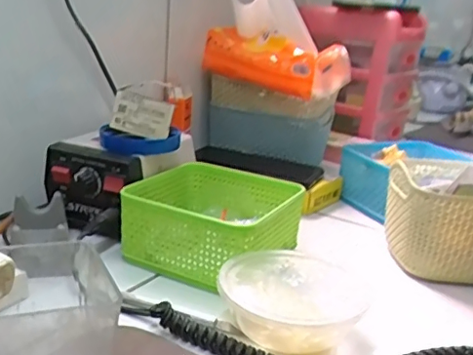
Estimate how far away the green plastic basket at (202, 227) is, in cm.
50.8
